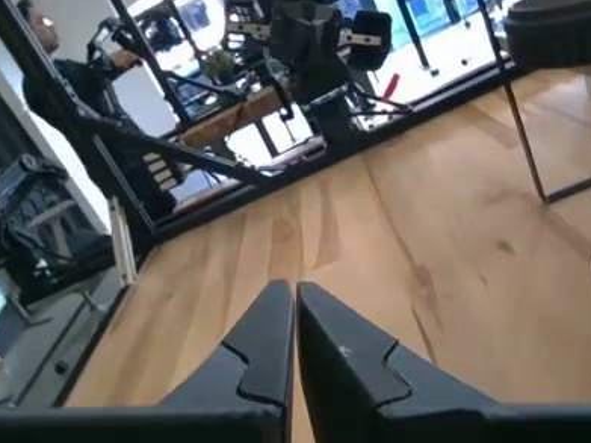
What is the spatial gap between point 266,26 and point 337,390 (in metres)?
0.56

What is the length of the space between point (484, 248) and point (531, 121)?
0.783ft

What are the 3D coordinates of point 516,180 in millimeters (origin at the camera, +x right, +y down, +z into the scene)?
(204, -38, 473)

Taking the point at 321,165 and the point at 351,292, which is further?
the point at 321,165

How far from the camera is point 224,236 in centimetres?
70.0

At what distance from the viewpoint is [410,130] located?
72.8cm

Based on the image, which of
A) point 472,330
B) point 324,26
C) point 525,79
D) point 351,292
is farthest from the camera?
point 525,79

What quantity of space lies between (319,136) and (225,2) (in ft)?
0.91

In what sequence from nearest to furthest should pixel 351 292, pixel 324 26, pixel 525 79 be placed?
pixel 351 292 → pixel 324 26 → pixel 525 79

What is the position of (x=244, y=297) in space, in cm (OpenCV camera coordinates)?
(-5.4, 7.9, 51.7)

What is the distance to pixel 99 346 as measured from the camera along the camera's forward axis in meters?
0.58

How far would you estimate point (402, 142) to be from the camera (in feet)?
2.30

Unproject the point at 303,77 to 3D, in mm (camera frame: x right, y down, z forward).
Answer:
(10, -205, 707)

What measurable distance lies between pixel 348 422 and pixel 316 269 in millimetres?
428

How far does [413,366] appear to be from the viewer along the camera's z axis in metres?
0.07

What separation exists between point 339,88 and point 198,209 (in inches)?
11.49

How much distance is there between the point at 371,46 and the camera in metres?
0.58

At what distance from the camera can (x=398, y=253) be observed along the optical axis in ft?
1.50

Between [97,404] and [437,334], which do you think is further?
[97,404]

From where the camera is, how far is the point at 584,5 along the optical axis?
0.666ft

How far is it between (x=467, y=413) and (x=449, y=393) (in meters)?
0.02

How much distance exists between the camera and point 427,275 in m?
0.41
